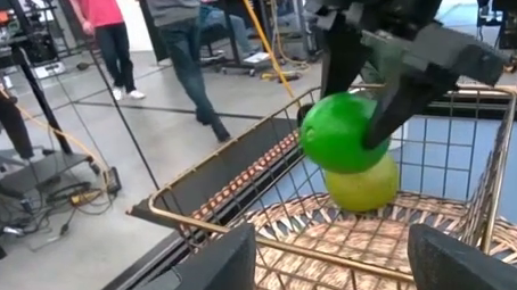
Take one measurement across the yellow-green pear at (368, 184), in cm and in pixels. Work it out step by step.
Physical size ≈ 7.6 cm
Endpoints: (330, 194), (397, 177)
Size in pixels = sqrt((397 - 330)^2 + (194 - 177)^2) = 69 px
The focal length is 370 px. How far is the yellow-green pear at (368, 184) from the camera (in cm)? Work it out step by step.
Distance = focal length * physical size / size in pixels = 370 * 7.6 / 69 = 40.8 cm
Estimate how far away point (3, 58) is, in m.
2.280
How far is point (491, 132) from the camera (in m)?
0.554
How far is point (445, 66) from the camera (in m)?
0.211
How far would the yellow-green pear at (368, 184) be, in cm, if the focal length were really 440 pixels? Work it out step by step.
Distance = focal length * physical size / size in pixels = 440 * 7.6 / 69 = 48.5 cm
